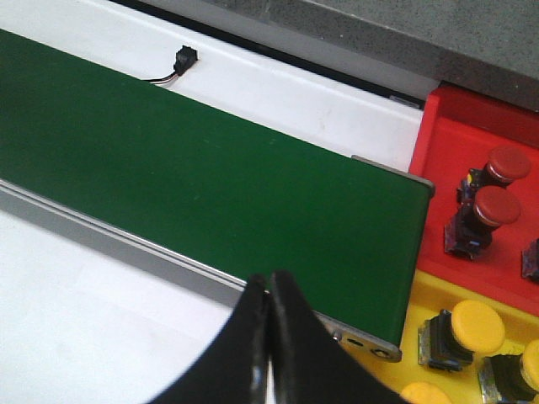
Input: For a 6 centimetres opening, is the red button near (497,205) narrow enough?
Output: Yes.
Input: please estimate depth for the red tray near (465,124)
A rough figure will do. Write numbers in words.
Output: Fifty-one centimetres.
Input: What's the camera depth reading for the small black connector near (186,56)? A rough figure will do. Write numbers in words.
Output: Fifty-one centimetres.
